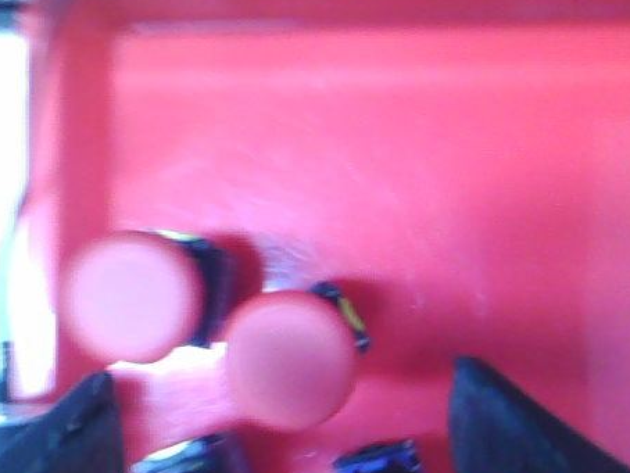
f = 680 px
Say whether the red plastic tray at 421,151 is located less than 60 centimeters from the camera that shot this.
yes
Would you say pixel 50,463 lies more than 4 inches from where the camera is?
no
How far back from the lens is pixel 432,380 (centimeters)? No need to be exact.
25 centimeters
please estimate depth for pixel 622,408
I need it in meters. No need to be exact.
0.25 meters
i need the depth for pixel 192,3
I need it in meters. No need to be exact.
0.24 meters
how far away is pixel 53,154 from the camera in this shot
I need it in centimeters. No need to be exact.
24 centimeters
